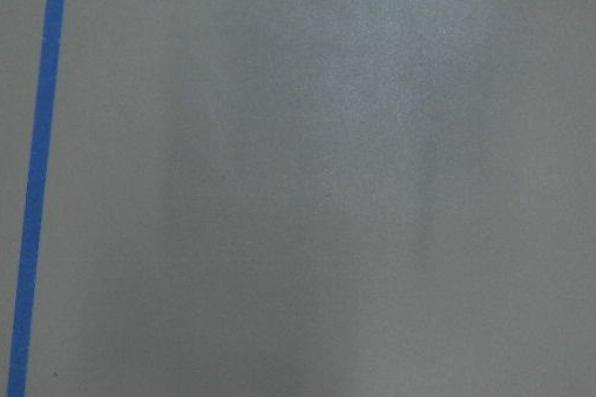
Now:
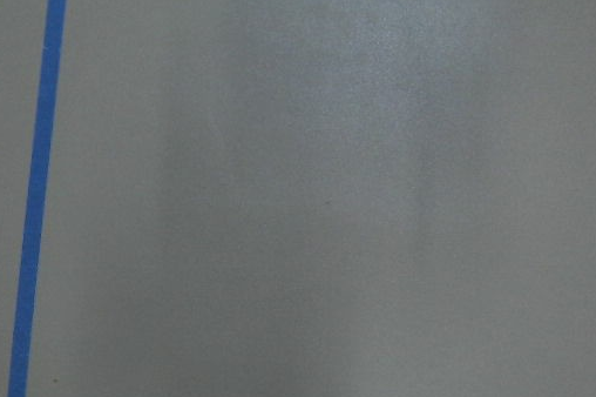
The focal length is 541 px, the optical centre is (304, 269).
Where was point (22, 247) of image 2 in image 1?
[22, 240]
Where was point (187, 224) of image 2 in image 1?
[187, 217]
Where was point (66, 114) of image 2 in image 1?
[65, 106]
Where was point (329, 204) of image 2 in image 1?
[330, 197]
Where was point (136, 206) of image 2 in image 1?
[136, 198]
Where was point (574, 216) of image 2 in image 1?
[577, 209]
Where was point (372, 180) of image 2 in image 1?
[373, 172]
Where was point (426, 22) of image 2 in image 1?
[428, 13]
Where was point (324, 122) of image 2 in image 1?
[325, 114]
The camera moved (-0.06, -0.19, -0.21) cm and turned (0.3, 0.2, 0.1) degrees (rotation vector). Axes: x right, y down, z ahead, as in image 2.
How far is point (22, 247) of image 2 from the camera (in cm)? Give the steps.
Same point in image 1: (22, 240)
Lens distortion: small
Without the rotation = (22, 240) rotated by (-0.3, -0.2, -0.1) degrees = (20, 243)
Disparity in y = 243 - 247 = -4 px, too small to triangulate
Depth by eye ≈ 29.2 cm
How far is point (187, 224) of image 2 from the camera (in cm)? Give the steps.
Same point in image 1: (187, 217)
Lens distortion: small
Without the rotation = (187, 217) rotated by (-0.3, -0.2, -0.1) degrees = (185, 220)
Disparity in y = 220 - 224 = -4 px, too small to triangulate
Depth by eye ≈ 28.8 cm
